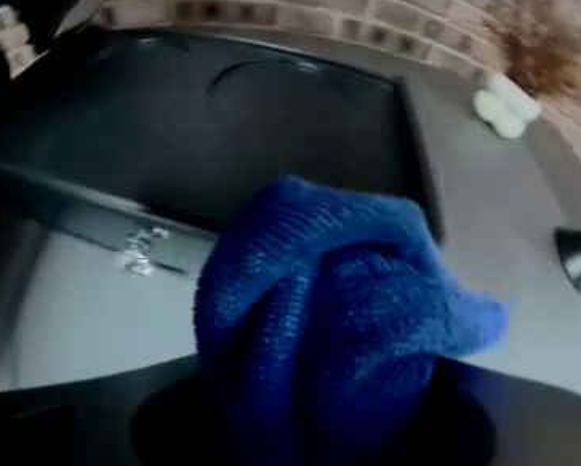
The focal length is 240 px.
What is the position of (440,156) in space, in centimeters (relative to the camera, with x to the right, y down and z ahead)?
(17.3, -8.8, 24.2)

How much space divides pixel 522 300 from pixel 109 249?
0.35 metres

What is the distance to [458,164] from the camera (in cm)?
24.2

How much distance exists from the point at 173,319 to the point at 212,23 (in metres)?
0.58

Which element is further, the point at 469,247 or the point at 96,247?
the point at 469,247

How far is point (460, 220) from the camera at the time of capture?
20.1cm

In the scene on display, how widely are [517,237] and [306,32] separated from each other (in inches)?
21.62

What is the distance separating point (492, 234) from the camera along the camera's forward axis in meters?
0.20

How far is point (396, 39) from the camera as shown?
43.1 cm

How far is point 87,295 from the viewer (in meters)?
0.13

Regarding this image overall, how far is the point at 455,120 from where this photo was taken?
29.0 centimetres

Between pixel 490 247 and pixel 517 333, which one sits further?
pixel 490 247

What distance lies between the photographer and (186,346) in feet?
0.43

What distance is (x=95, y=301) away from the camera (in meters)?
0.13

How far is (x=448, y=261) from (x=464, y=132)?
23.0 centimetres

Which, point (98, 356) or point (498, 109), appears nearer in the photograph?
point (98, 356)

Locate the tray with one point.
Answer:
[223,128]

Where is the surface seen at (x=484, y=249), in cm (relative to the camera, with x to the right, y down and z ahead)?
(18.4, 1.7, 19.1)

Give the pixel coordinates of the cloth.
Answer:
(328, 311)
